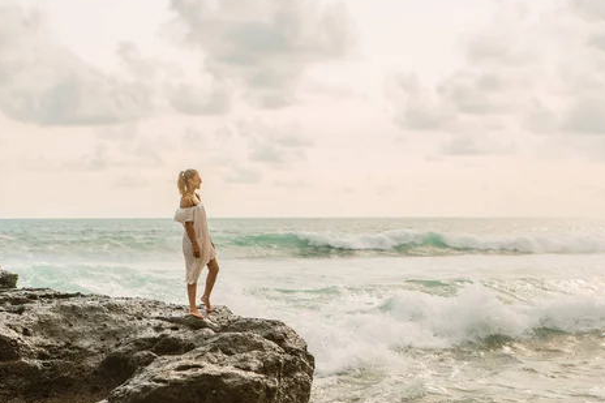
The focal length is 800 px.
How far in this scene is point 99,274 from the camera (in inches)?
791

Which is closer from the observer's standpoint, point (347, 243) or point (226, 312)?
point (226, 312)

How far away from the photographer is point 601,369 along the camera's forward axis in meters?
10.8

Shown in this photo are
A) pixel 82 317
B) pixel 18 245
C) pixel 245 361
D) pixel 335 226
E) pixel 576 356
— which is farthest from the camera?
pixel 335 226

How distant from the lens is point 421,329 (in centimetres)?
1364

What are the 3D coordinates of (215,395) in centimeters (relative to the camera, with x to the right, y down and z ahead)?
(-61, 137, 560)

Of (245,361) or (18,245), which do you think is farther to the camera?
(18,245)

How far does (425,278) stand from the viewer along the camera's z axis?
2214cm

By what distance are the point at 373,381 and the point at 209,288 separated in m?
3.10

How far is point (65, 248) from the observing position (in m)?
35.5

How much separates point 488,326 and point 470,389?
4710 mm

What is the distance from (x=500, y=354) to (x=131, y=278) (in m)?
10.4

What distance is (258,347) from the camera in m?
6.19

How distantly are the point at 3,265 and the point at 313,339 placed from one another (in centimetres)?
1660

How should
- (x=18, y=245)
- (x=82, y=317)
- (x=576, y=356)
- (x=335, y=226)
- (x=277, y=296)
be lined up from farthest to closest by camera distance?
1. (x=335, y=226)
2. (x=18, y=245)
3. (x=277, y=296)
4. (x=576, y=356)
5. (x=82, y=317)

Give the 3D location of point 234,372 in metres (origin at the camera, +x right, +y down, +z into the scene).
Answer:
(-0.49, 1.22, 5.68)

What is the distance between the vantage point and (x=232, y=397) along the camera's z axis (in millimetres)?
5622

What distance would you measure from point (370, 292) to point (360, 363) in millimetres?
6861

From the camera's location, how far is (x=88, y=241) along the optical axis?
37.8 metres

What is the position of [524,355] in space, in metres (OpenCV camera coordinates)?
(3.46, 2.39, 12.25)

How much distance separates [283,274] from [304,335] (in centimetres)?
1158

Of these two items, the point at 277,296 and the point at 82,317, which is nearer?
the point at 82,317

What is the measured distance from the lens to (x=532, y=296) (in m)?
18.3
